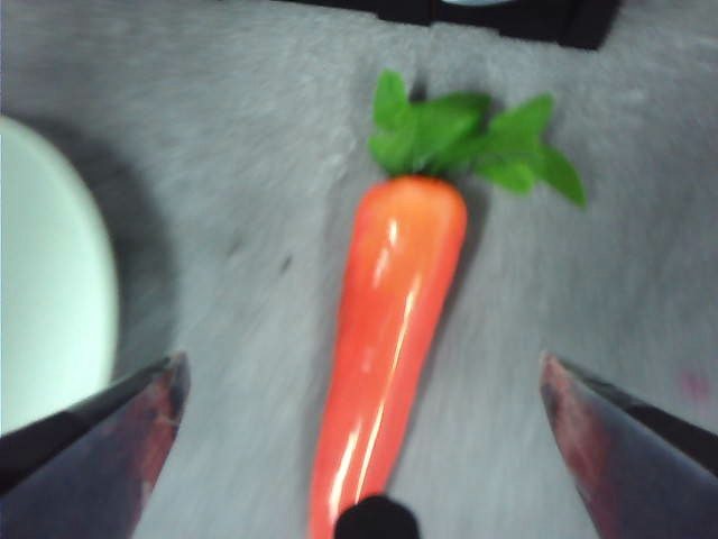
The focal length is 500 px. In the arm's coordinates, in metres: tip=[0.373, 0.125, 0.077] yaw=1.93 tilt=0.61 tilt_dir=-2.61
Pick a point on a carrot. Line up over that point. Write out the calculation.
Carrot: at (410, 221)
Spot straight below the gripper: (380, 370)
Error right in the image ≈ 0.011 m
Error up in the image ≈ 0.048 m
Image right, in the arm's axes = (cos(yaw), sin(yaw)) = (cos(1.93), sin(1.93)) = (-0.352, 0.936)
Image up, in the arm's axes = (-sin(yaw), cos(yaw)) = (-0.936, -0.352)
Move = error right * image right + error up * image up = 0.011 * (-0.352, 0.936) + 0.048 * (-0.936, -0.352) = (-0.049, -0.007) m
Goal = tip + move = (0.373, 0.125) + (-0.049, -0.007) = (0.324, 0.118) m
Distance to move = sqrt((-0.049)^2 + (-0.007)^2) = 0.049 m
Lined up before moving (within 0.02 m)? 0.049 >= 0.02, so no
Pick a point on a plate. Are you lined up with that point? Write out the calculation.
Plate: at (61, 303)
Spot straight below the gripper: (380, 370)
Error right in the image ≈ -0.139 m
Error up in the image ≈ 0.028 m
Image right, in the arm's axes = (cos(yaw), sin(yaw)) = (cos(1.93), sin(1.93)) = (-0.352, 0.936)
Image up, in the arm's axes = (-sin(yaw), cos(yaw)) = (-0.936, -0.352)
Move = error right * image right + error up * image up = -0.139 * (-0.352, 0.936) + 0.028 * (-0.936, -0.352) = (0.023, -0.140) m
Goal = tip + move = (0.373, 0.125) + (0.023, -0.140) = (0.396, -0.015) m
Distance to move = sqrt(0.023^2 + (-0.140)^2) = 0.142 m
Lined up (within 0.02 m)? 0.142 >= 0.02, so no
